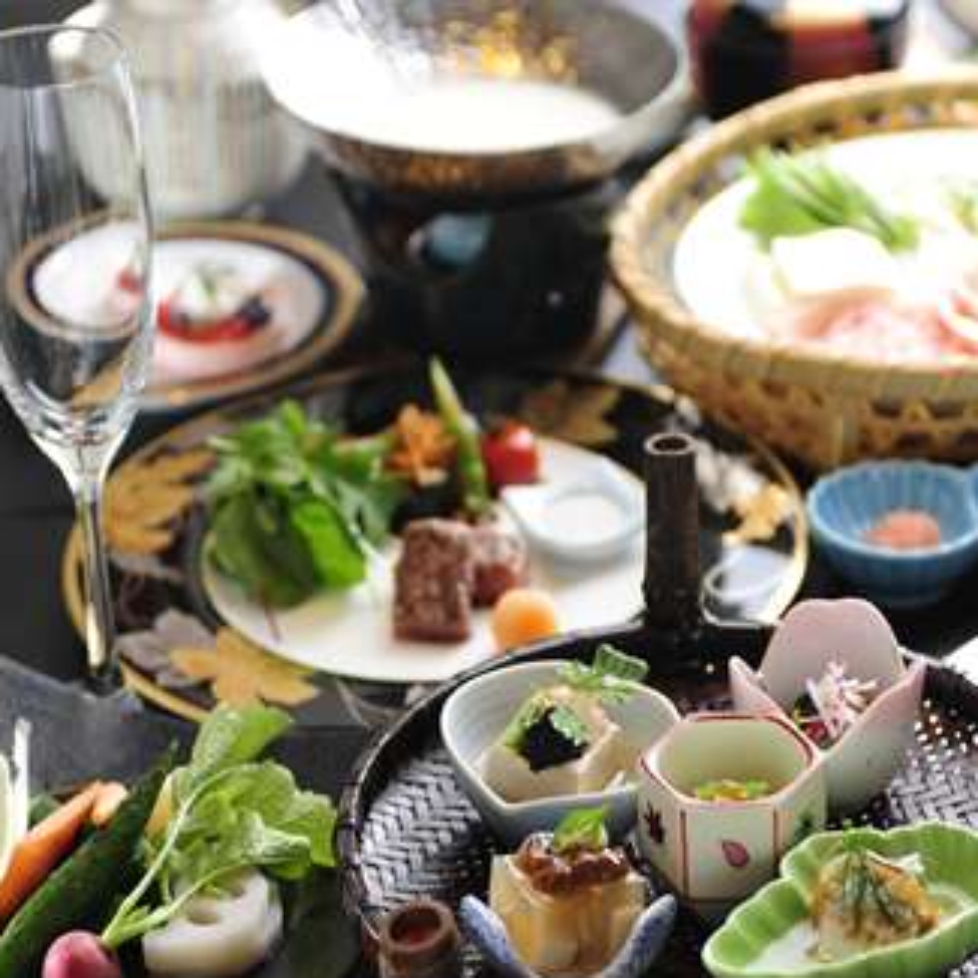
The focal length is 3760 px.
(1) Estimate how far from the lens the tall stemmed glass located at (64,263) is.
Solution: 122.5 centimetres
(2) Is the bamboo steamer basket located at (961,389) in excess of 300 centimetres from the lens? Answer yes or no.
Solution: no
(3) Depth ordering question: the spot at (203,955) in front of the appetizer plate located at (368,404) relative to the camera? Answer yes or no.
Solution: yes
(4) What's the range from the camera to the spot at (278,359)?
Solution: 151.1 centimetres
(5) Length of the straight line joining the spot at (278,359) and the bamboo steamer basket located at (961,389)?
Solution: 30.0 centimetres
